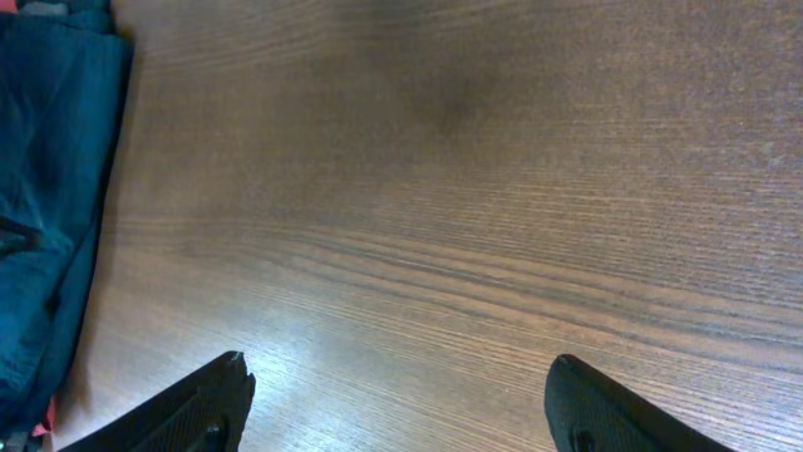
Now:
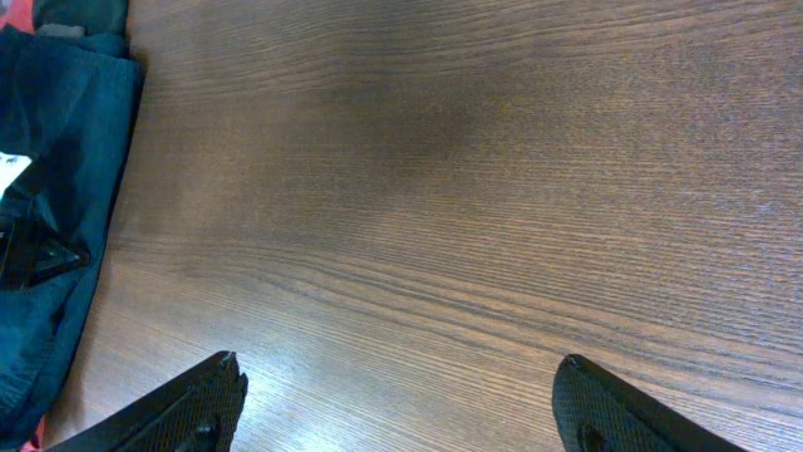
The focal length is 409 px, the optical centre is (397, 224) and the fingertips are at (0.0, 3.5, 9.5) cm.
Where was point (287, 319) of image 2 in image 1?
[287, 296]
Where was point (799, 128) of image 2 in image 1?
out of view
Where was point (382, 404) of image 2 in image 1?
[384, 377]
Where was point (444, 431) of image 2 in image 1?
[447, 401]
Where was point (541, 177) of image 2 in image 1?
[542, 139]
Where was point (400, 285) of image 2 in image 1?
[400, 257]
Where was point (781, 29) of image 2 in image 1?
out of view
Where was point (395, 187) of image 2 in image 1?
[392, 157]
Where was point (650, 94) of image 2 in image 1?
[656, 46]
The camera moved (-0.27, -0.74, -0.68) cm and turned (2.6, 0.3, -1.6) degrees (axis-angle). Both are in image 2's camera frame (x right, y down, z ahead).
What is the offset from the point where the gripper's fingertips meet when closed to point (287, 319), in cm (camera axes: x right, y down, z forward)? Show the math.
Same point in image 1: (287, 296)
Lens distortion: small
With the camera's turn undone = (287, 296) rotated by (-2.6, -0.3, 1.6) degrees = (281, 312)
Parallax in y = 312 - 319 = -7 px, too small to triangulate
Depth ~ 31.9 cm
Right of the camera = (x - centre x) * depth / focal length = (287 - 397) * 31.9 / 409 = -8.6 cm
Down from the camera = (y - centre y) * depth / focal length = (319 - 224) * 31.9 / 409 = 7.4 cm
Offset = (right, down, depth) - fingertips = (-8.6, 7.4, 31.9) - (0.0, 3.5, 9.5) = (-8.6, 3.9, 22.4) cm
Between the fingers? no
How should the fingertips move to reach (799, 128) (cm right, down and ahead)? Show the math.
Same point in image 1: out of view, so can't triangulate
Depth ~ 17.9 cm
Right of the camera ~ 17.8 cm
Down from the camera ~ -4.2 cm
Offset = (right, down, depth) - fingertips = (17.8, -4.2, 17.9) - (0.0, 3.5, 9.5) = (17.8, -7.7, 8.4) cm
Between the fingers? no
